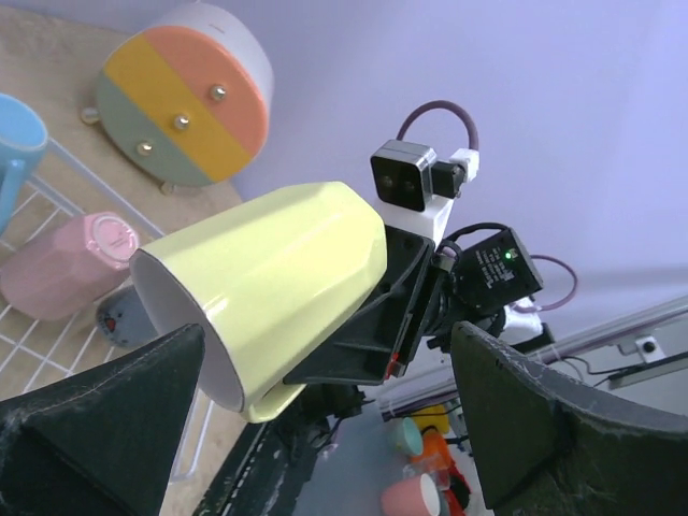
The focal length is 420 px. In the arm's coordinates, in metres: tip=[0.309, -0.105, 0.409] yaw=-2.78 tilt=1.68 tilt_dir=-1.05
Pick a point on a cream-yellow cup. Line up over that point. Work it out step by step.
Cream-yellow cup: at (271, 273)
Spot straight below the gripper: (254, 365)
Error right in the image ≈ -0.016 m (as if seen from straight overhead; perspective puts the point's pixel right of the landing spot)
Error up in the image ≈ 0.028 m
Image right, in the arm's axes = (cos(yaw), sin(yaw)) = (cos(-2.78), sin(-2.78)) = (-0.935, -0.354)
Image up, in the arm's axes = (-sin(yaw), cos(yaw)) = (0.354, -0.935)
Move = error right × image right + error up × image up = -0.016 × (-0.935, -0.354) + 0.028 × (0.354, -0.935) = (0.025, -0.021) m
New position = tip + move = (0.309, -0.105) + (0.025, -0.021) = (0.334, -0.126) m
Length of the move = √(0.025² + (-0.021)²) = 0.033 m
Already lined up (within 0.02 m)? 0.033 ≥ 0.02, so no
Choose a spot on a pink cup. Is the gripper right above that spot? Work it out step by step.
Pink cup: at (72, 263)
Spot straight below the gripper: (254, 365)
Error right in the image ≈ -0.034 m
Error up in the image ≈ 0.192 m
Image right, in the arm's axes = (cos(yaw), sin(yaw)) = (cos(-2.78), sin(-2.78)) = (-0.935, -0.354)
Image up, in the arm's axes = (-sin(yaw), cos(yaw)) = (0.354, -0.935)
Move = error right × image right + error up × image up = -0.034 × (-0.935, -0.354) + 0.192 × (0.354, -0.935) = (0.100, -0.167) m
New position = tip + move = (0.309, -0.105) + (0.100, -0.167) = (0.409, -0.272) m
Length of the move = √(0.100² + (-0.167)²) = 0.195 m
Lined up (within 0.02 m)? 0.195 ≥ 0.02, so no
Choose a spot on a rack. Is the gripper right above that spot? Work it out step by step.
Rack: at (41, 352)
Spot straight below the gripper: (254, 365)
Error right in the image ≈ 0.020 m (as if seen from straight overhead; perspective puts the point's pixel left of the landing spot)
Error up in the image ≈ 0.194 m
Image right, in the arm's axes = (cos(yaw), sin(yaw)) = (cos(-2.78), sin(-2.78)) = (-0.935, -0.354)
Image up, in the arm's axes = (-sin(yaw), cos(yaw)) = (0.354, -0.935)
Move = error right × image right + error up × image up = 0.020 × (-0.935, -0.354) + 0.194 × (0.354, -0.935) = (0.050, -0.188) m
New position = tip + move = (0.309, -0.105) + (0.050, -0.188) = (0.359, -0.293) m
Length of the move = √(0.050² + (-0.188)²) = 0.195 m
Lined up (within 0.02 m)? 0.195 ≥ 0.02, so no
